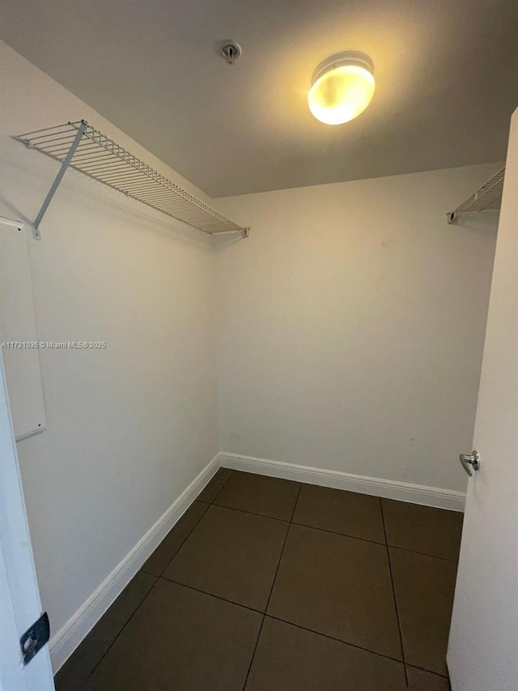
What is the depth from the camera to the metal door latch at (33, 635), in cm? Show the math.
Opposite edges: (45, 612), (24, 665)
True size across the view ~ 9.7 cm
Size in pixels = sqrt((45 - 24)**2 + (665 - 612)**2) = 57 px
Focal length ~ 300 px
Distance from the camera = focal length * true size / size in pixels = 300 * 9.7 / 57 = 51.1 cm
